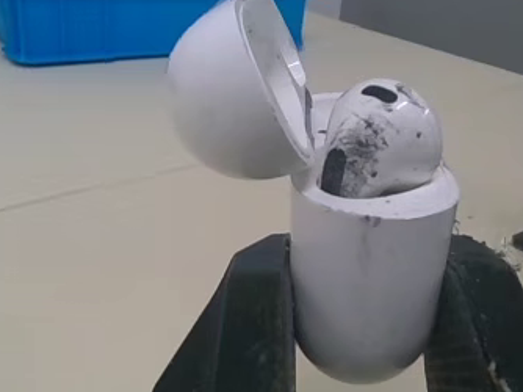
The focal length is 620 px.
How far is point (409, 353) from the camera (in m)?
0.08
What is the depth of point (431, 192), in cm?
7.4
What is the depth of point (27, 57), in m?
0.48
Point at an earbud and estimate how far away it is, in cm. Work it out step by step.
Location: (384, 130)
Endpoints: (328, 133), (443, 150)
Size in pixels = √((443 - 328)² + (150 - 133)²) = 116 px
Actual size ≈ 1.4 cm
Distance = focal length · actual size / size in pixels = 620 · 1.4 / 116 = 7.5 cm
